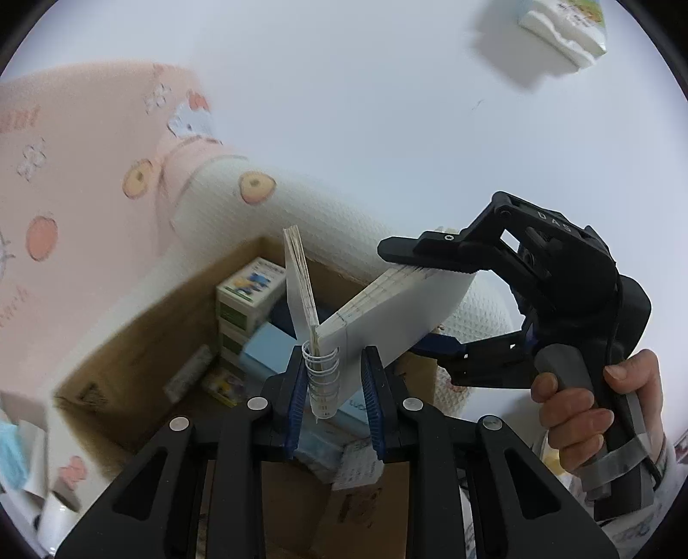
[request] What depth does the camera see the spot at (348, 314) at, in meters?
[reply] 0.128 meters
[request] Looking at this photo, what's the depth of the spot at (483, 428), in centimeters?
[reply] 6.6 centimeters
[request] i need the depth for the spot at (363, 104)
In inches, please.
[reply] 14.4 inches
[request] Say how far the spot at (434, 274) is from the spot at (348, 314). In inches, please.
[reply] 2.2 inches
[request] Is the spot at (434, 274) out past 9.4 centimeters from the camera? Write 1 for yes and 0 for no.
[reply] 1
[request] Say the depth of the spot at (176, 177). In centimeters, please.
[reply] 35.6 centimeters
